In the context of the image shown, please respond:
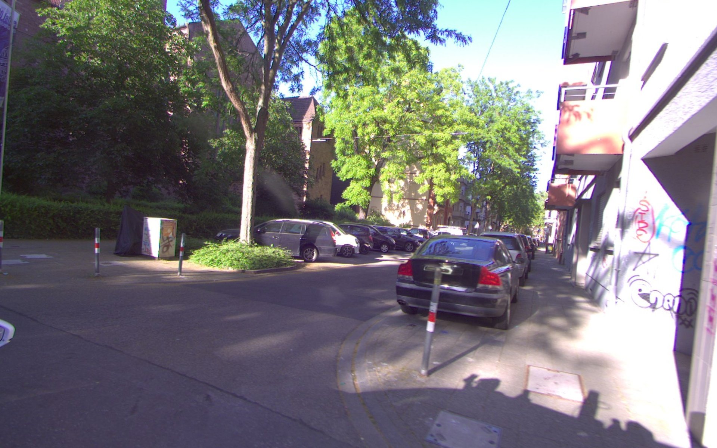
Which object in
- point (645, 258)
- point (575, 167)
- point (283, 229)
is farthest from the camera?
point (283, 229)

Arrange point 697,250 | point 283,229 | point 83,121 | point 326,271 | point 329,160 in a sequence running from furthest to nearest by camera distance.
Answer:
1. point 329,160
2. point 83,121
3. point 283,229
4. point 326,271
5. point 697,250

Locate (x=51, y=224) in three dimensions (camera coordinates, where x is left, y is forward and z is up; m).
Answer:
(9.32, 11.13, 0.27)

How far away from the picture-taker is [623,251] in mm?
6524

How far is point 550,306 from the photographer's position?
7965 millimetres

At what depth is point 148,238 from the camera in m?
10.3

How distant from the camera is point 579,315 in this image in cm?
717

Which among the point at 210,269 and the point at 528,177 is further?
the point at 528,177

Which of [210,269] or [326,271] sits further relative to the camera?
[326,271]

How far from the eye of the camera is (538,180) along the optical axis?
57.8m

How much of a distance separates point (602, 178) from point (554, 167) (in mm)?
2067

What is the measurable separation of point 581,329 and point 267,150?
69.9 ft

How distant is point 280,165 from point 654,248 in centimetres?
2410

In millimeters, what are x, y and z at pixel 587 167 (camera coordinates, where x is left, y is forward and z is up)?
(-5482, 8882, 1552)

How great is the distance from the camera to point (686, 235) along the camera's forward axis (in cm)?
525

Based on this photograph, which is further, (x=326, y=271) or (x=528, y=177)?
(x=528, y=177)

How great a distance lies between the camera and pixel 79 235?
12.2m

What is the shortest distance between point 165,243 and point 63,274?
2.91 meters

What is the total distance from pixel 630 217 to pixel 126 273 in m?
10.0

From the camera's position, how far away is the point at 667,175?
5547 mm

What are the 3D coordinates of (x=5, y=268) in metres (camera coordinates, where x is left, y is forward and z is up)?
(7.12, 7.40, -0.66)

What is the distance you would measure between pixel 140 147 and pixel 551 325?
15.1 metres

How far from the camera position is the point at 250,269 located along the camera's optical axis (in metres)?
10.2
